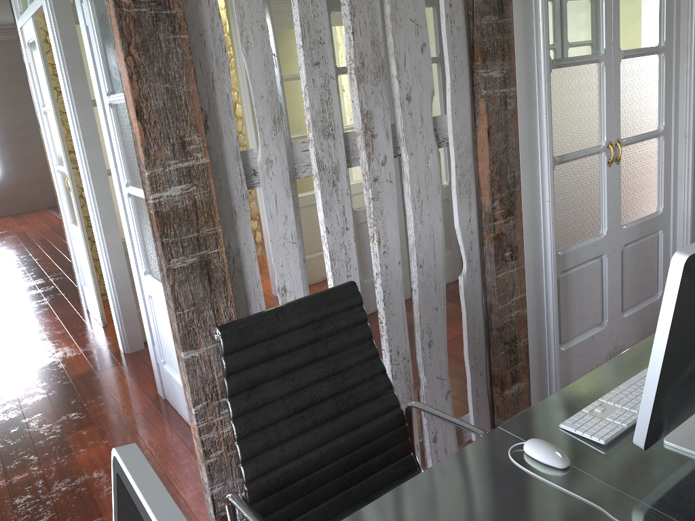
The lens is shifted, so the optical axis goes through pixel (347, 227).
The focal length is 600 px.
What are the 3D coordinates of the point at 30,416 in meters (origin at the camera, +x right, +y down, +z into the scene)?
(-1.72, 1.02, 3.25)

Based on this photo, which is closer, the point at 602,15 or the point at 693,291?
the point at 693,291

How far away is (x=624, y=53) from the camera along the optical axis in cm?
278

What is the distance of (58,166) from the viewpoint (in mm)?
4462

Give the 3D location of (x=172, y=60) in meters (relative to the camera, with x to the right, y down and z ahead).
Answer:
(-0.46, -0.44, 1.57)

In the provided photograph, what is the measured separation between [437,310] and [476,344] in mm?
291

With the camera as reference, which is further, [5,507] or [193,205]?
[5,507]

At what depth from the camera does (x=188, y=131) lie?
1622mm

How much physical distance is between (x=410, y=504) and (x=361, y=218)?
280 cm

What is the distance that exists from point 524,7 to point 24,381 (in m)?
3.49

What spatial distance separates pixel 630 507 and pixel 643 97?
7.71ft

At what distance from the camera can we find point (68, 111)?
140 inches

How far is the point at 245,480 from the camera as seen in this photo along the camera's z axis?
1432 mm

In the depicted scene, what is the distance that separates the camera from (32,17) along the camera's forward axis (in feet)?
12.8

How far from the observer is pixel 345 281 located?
204 centimetres

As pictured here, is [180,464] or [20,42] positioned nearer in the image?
[180,464]

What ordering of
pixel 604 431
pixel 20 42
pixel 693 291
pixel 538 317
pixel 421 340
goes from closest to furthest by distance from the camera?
pixel 693 291
pixel 604 431
pixel 421 340
pixel 538 317
pixel 20 42

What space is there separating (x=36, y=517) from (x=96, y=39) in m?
2.06

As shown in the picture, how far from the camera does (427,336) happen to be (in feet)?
7.56

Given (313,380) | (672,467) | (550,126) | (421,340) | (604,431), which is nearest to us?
(672,467)

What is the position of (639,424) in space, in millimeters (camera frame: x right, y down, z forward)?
(560, 378, 1151)

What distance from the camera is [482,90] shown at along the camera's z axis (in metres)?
2.24

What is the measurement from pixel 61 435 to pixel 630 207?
10.1ft
